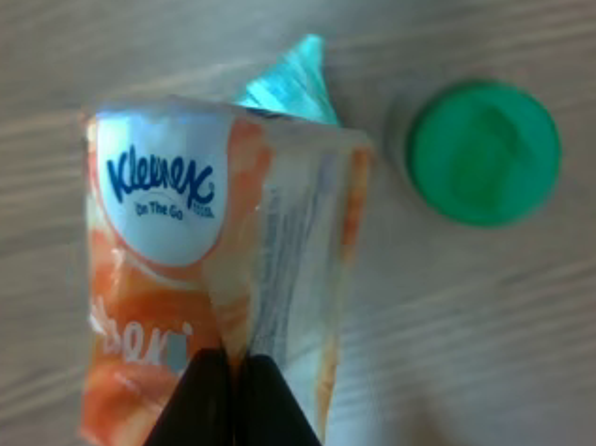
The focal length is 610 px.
Input: How wide does the round green-lidded container measure? Report lengths in millimeters. Roughly is fine. Answer in a sentence.
Output: It's about 69 millimeters across.
Input: Estimate how far from the lens the round green-lidded container is. Report lengths in millimeters. Roughly is fine. Tell me briefly.
Output: Close to 272 millimeters.
